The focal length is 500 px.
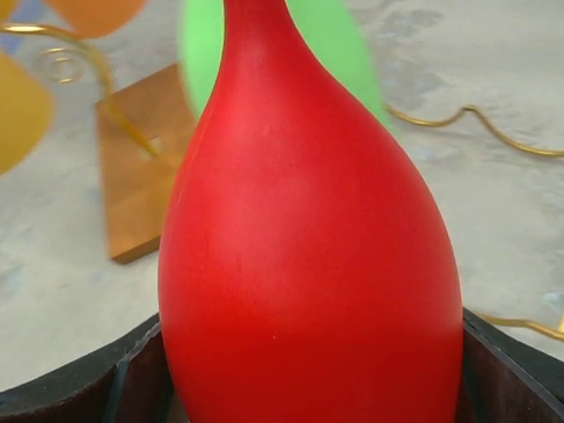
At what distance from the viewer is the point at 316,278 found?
0.085 metres

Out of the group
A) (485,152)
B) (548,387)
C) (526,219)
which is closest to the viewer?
(548,387)

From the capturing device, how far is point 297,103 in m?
0.087

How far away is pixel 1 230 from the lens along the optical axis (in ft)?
1.929

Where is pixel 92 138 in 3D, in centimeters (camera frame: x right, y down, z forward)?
(-22.0, -8.5, 60.5)

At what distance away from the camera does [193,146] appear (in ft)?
0.317

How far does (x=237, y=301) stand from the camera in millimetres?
88

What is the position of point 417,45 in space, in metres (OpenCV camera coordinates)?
(0.136, -0.165, 0.492)

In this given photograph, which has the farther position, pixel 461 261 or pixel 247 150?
pixel 461 261

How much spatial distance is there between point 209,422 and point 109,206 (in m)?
0.446

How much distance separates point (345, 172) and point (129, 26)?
2.217 feet

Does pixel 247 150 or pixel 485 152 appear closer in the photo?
pixel 247 150

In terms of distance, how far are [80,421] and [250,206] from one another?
0.041 meters

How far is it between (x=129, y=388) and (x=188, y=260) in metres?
0.025

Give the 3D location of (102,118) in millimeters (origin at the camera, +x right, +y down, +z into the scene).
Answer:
(-200, -104, 581)

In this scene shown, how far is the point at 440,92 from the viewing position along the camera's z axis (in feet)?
1.500

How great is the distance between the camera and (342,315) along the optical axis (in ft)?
0.283

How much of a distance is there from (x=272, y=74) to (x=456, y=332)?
64mm

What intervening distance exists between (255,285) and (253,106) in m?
0.031

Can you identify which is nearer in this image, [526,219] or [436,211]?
[436,211]

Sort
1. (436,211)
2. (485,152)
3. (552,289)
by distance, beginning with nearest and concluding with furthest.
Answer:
(436,211), (552,289), (485,152)

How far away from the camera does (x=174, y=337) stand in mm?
100

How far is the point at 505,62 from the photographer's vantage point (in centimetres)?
44.6
